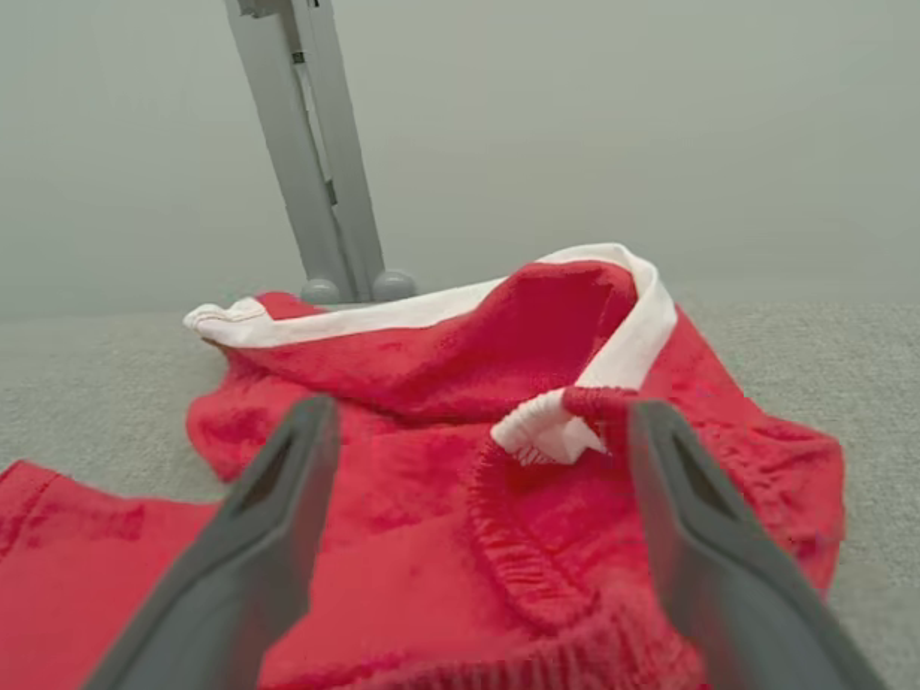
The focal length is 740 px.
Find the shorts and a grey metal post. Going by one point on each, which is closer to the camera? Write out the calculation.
Shorts: at (427, 542), depth ~ 19.4 cm
Grey metal post: at (280, 61), depth ~ 57.9 cm
Compare the depths: 19.4 < 57.9
Closer to the camera: shorts
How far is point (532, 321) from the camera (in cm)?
23.2
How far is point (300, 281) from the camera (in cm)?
68.6
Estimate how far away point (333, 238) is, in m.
0.662
